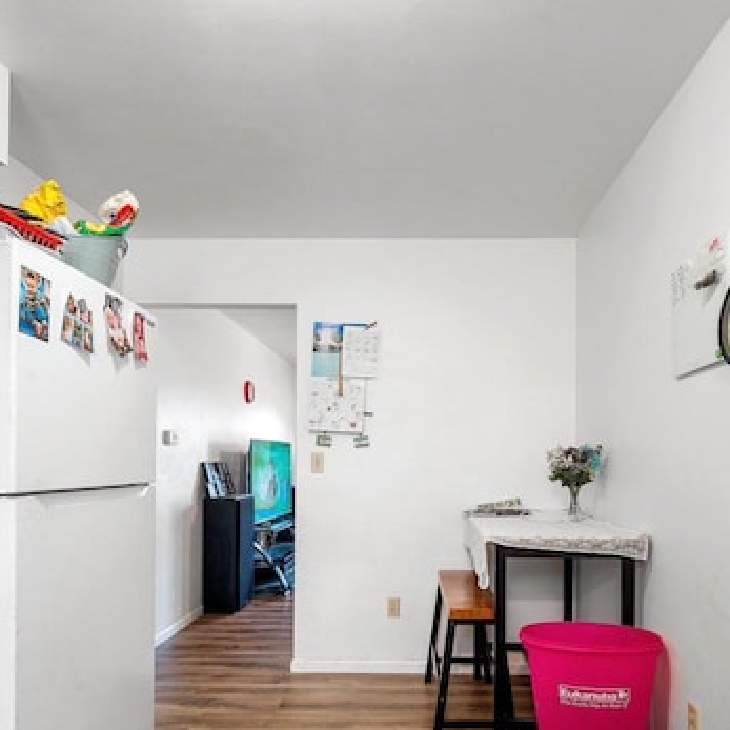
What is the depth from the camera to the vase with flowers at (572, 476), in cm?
303.5
